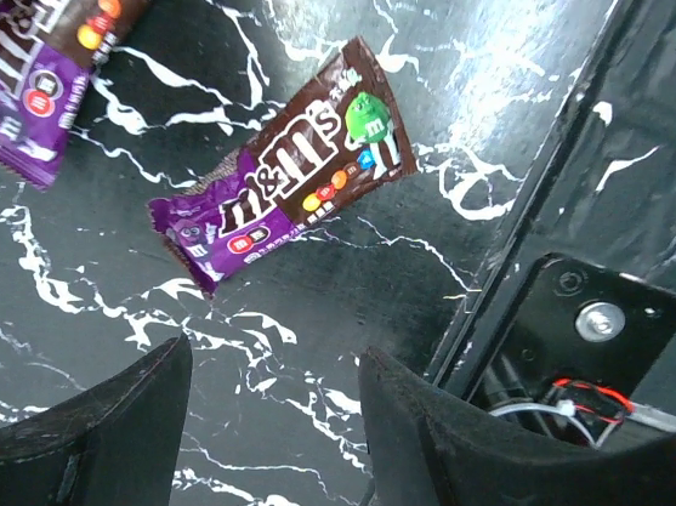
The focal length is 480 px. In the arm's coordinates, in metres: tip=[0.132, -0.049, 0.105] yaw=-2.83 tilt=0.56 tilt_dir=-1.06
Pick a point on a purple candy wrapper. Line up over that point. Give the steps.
Purple candy wrapper: pixel (5, 97)
Where the gripper would land: (299, 270)
Gap right in the picture ≈ -0.130 m
Gap up in the picture ≈ 0.081 m
Picture right, in the arm's axes = (cos(yaw), sin(yaw)) = (cos(-2.83), sin(-2.83)) = (-0.952, -0.307)
Picture up, in the arm's axes = (-sin(yaw), cos(yaw)) = (0.307, -0.952)
Move = gap right × picture right + gap up × picture up = -0.130 × (-0.952, -0.307) + 0.081 × (0.307, -0.952) = (0.149, -0.037) m
New position = tip + move = (0.132, -0.049) + (0.149, -0.037) = (0.281, -0.086) m
Length of the move = √(0.149² + (-0.037)²) = 0.154 m
Lined up before moving (within 0.02 m)? 0.154 ≥ 0.02, so no
